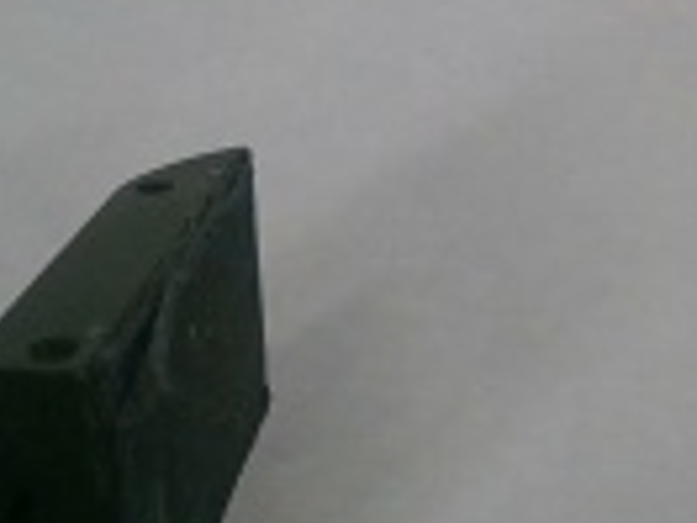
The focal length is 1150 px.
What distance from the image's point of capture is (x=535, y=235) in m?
0.154

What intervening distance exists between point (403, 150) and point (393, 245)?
0.046 ft

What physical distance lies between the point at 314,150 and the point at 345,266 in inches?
0.64

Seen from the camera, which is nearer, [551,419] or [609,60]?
[551,419]

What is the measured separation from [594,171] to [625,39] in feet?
0.081

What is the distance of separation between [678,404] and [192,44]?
0.080 meters

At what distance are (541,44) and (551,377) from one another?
1.99 inches

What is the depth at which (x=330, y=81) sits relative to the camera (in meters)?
0.155

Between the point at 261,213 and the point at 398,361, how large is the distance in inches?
1.00

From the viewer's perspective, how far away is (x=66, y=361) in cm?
7.0

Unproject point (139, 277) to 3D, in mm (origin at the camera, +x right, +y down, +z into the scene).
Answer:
(-14, 1, 78)

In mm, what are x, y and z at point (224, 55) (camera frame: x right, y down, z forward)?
(-16, -27, 153)

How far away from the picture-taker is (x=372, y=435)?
0.457ft

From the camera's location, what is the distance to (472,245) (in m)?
0.151

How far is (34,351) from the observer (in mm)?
71

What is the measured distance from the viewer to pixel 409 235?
0.491 ft

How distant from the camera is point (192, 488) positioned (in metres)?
0.084

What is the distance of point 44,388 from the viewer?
7.0 centimetres

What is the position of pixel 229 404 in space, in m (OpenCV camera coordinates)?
(-0.009, 0.011, 0.093)
